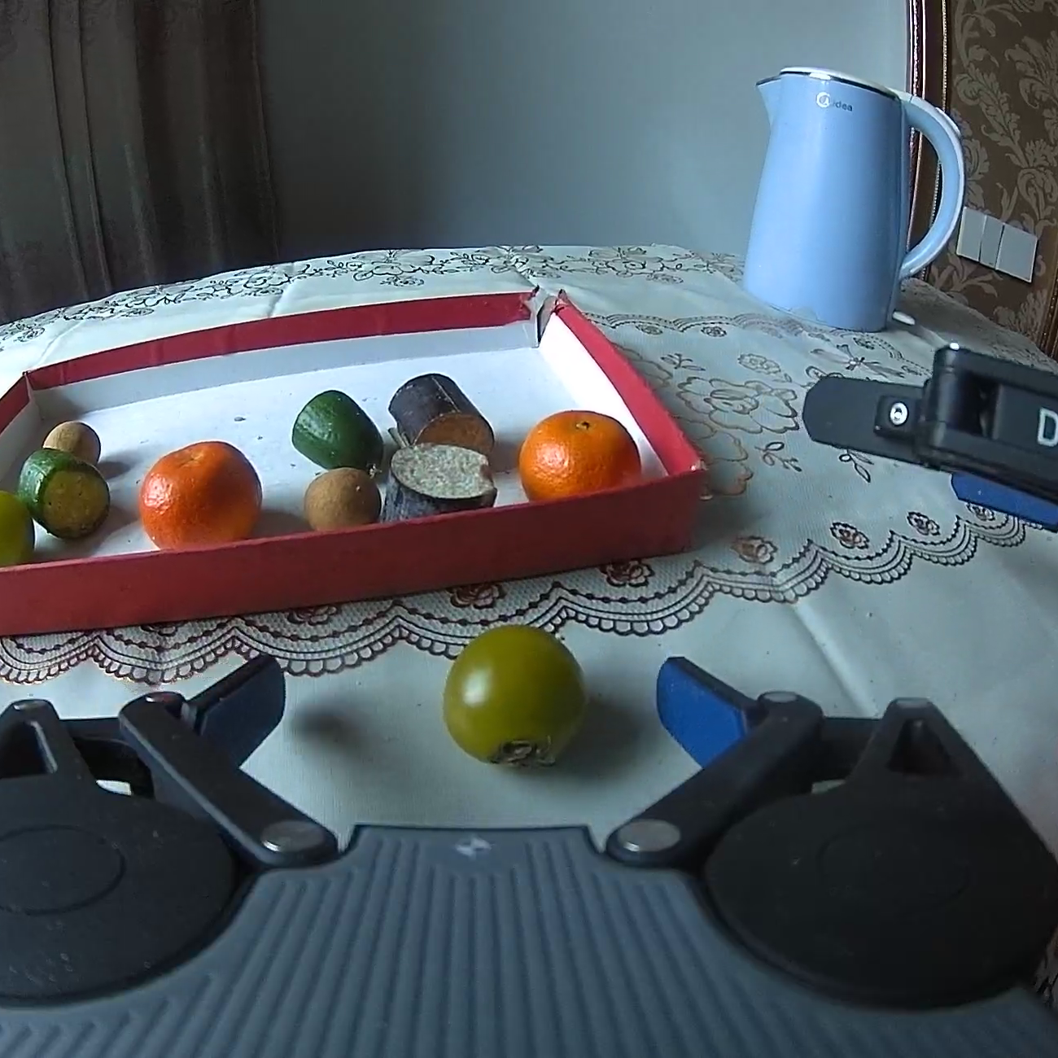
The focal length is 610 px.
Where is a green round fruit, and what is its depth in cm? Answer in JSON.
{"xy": [513, 704], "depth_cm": 12.7}
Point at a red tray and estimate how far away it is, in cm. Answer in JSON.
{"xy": [295, 587], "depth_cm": 17.8}
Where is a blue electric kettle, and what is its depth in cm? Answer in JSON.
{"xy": [835, 194], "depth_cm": 38.9}
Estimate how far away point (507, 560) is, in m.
0.189
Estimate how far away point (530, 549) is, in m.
0.188
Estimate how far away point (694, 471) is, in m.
0.189
